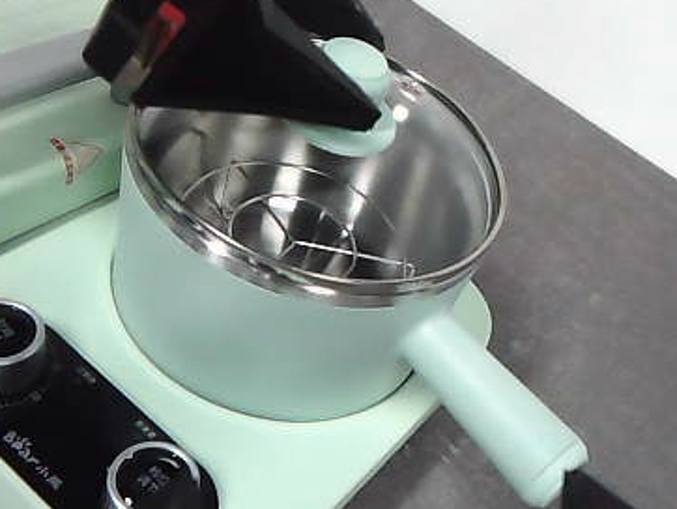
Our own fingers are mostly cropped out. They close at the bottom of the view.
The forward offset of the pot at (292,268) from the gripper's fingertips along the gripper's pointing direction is 17.4 centimeters.
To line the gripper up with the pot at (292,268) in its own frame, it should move 3.1 centimeters to the left and 2.5 centimeters down.
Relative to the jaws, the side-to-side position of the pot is 3.1 centimeters to the left.
